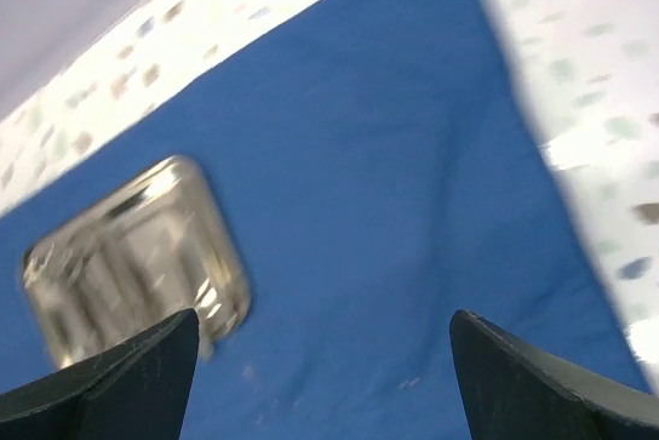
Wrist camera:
How far to go forward till I'm level with the tray at (234, 275)? Use millimeters. About 172mm
How far away does the cloth at (391, 148) sit from the point where this was shot? Use millimeters. About 352mm
Figure out whether the cloth at (391, 148) lies left or right of the hand. Right
Need to know: does aligning with the tray at (234, 275) require a leftward move of the jaws? Reply YES or NO. YES
